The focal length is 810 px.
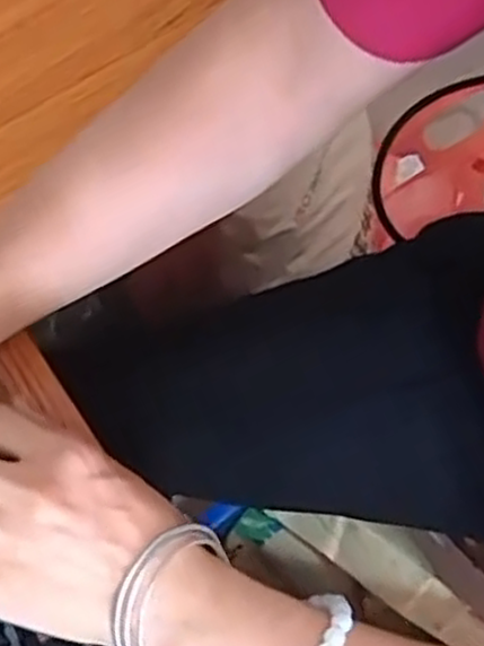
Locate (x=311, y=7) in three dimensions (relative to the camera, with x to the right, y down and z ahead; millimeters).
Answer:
(26, -118, 342)

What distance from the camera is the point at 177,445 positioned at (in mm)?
496

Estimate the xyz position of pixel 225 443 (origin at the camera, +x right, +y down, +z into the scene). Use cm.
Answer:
(-1.1, 7.6, 49.8)

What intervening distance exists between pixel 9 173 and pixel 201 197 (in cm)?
10.6

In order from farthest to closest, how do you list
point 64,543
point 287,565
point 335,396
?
point 287,565 → point 335,396 → point 64,543

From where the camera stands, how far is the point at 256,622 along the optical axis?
0.958ft

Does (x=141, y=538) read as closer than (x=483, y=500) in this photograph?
Yes

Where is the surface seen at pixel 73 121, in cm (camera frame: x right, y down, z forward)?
(-8.4, -9.7, 42.2)

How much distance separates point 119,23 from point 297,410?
0.755 ft

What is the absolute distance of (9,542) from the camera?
0.269 meters

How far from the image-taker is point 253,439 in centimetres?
49.8

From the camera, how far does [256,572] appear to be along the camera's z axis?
67.8 cm

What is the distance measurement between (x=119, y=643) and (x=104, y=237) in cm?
17.0

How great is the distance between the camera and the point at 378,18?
326mm

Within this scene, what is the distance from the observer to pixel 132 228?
0.360 metres

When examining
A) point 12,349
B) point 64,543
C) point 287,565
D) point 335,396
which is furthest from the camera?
point 287,565

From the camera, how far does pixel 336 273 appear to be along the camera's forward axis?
534 mm

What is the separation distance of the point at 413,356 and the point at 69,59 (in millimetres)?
244

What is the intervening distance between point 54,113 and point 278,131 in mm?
127

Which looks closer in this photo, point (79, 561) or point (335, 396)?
point (79, 561)

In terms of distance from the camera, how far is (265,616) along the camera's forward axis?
0.294 metres

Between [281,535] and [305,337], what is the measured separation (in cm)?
21.7
